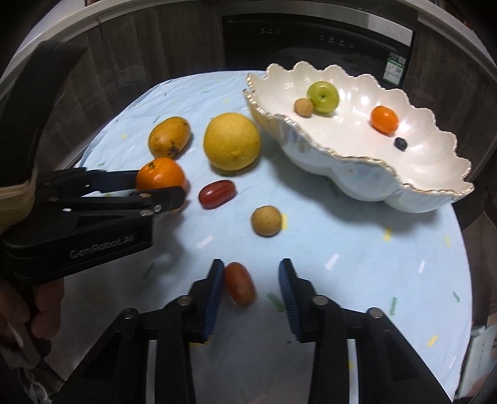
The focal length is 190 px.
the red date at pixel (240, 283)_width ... 2 cm.
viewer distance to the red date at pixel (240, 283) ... 11 cm.
